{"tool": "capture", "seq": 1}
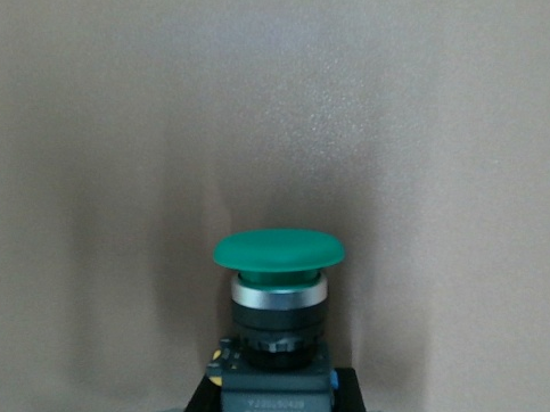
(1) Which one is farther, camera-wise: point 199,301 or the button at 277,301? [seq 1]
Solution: Point 199,301
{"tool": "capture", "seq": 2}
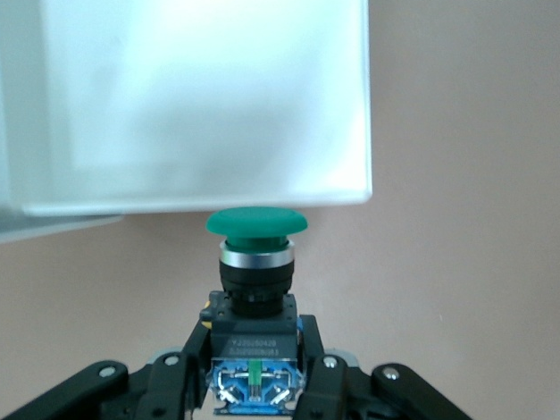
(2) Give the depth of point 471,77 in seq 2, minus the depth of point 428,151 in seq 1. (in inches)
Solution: 7.4 inches
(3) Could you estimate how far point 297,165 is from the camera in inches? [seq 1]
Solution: About 5.8 inches
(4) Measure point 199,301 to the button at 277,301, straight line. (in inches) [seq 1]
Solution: About 1.6 inches
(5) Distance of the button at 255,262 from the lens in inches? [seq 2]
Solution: About 4.8 inches
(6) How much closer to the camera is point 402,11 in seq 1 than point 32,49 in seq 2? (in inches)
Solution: 5.0 inches
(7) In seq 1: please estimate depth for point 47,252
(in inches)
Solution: About 5.9 inches
